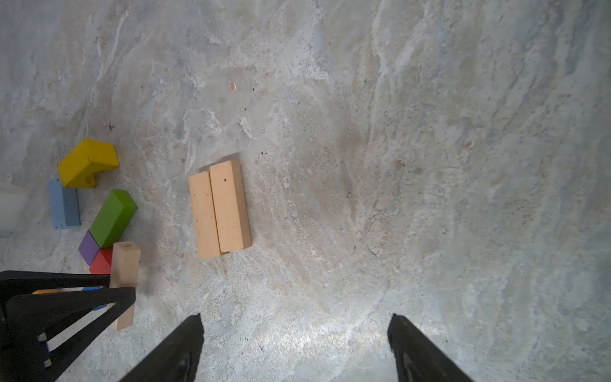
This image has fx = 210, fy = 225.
Between the tan block seen at (x=232, y=226) and the light-blue block seen at (x=62, y=195), which is nearer the lens?
=> The tan block.
How far from the camera would you say the green block seen at (x=117, y=211) is? No need to be exact.
=> It's about 238 mm away.
What's the real length of the tan block seen at (x=232, y=226), longest dimension? No need to be exact.
=> I'd guess 74 mm.
In this picture, how far from the camera is the purple cube seen at (x=87, y=248)? No need to be exact.
=> Roughly 255 mm from the viewpoint.
Looking at the picture, what's the actual width of the tan block seen at (x=232, y=226)? No need to be exact.
=> Around 28 mm, I'd say.
Before I do anything, I need to know how wide the green block seen at (x=117, y=211) is. No need to be exact.
=> I'd put it at 34 mm.
